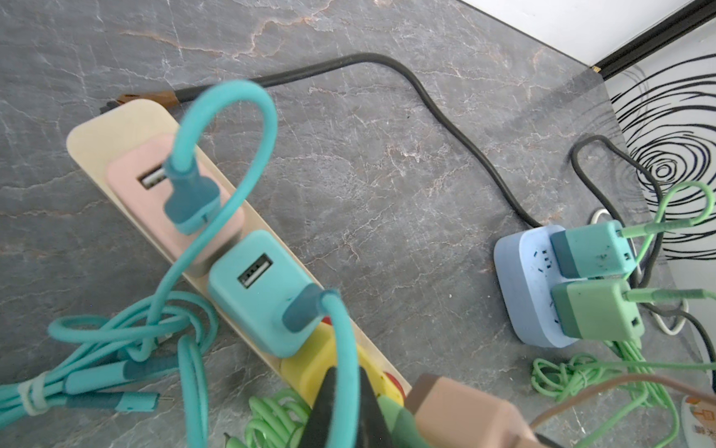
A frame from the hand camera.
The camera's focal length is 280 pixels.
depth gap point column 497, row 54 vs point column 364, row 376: 291 mm
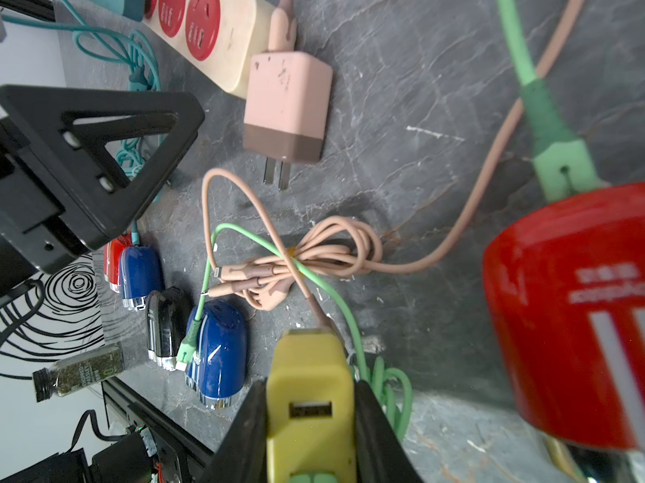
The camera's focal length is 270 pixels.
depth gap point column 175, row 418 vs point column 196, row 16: 169 mm
